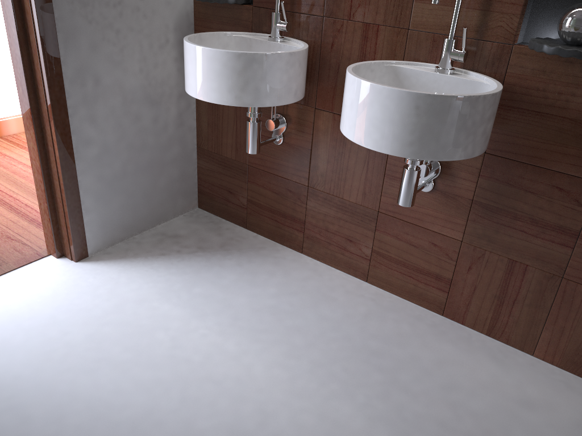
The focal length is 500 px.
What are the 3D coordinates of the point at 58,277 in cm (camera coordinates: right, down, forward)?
(-87, 23, 190)

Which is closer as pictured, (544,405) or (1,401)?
(1,401)

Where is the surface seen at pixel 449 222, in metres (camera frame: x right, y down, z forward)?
(0.53, 0.01, 1.70)

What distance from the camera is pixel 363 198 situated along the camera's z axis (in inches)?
73.8

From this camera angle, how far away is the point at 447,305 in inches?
71.4

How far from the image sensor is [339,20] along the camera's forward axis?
5.53ft

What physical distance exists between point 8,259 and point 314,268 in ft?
3.96

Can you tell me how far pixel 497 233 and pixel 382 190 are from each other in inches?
16.4

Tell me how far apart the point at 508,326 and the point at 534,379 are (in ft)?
0.60

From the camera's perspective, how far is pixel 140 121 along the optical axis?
2023 millimetres

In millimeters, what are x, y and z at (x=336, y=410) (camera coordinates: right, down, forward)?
(130, 546, 1431)

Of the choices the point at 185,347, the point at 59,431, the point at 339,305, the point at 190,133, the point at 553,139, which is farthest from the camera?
the point at 190,133

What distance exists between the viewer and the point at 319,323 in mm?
1761

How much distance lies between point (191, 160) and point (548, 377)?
5.46ft

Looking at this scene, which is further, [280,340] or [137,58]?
[137,58]

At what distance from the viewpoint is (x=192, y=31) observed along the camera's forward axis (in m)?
2.09

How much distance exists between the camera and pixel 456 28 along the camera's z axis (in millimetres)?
1430

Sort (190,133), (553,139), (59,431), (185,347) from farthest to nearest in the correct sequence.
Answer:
(190,133), (185,347), (553,139), (59,431)

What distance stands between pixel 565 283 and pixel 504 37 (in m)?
0.75

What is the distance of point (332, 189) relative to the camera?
6.38 ft

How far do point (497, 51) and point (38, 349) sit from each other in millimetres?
1630

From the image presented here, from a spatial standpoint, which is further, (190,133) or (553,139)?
(190,133)

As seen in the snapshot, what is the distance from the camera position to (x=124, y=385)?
1.46m
